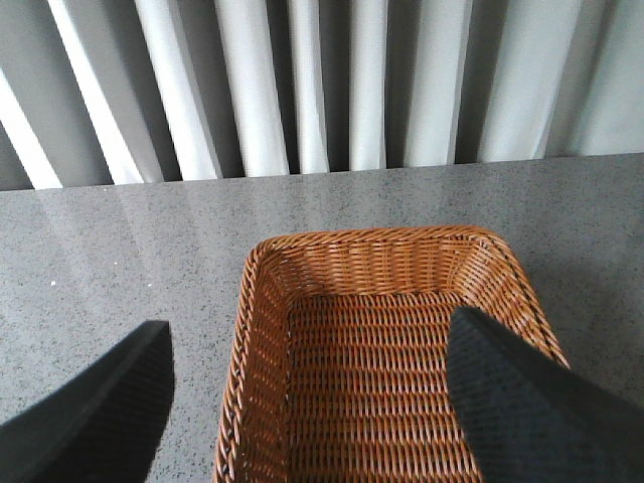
Q1. If you measured from the camera, how much farther would the spot at 363,159 be than the spot at 386,21?
A1. Depth difference is 120 mm.

Q2. What's the range from the camera to the spot at 366,155?
A2. I'd estimate 673 mm.

Q3. What's the depth to the spot at 37,307?
A3. Close to 519 mm.

Q4. Depth of the spot at 292,221 from the viewer?
A4. Close to 610 mm.

Q5. is the spot at 237,244 behind the spot at 120,358 depth-wise
Yes or no?
A5. yes

Q6. Could you work out the distance between the spot at 237,244 and the spot at 37,307?
A6. My estimate is 216 mm.

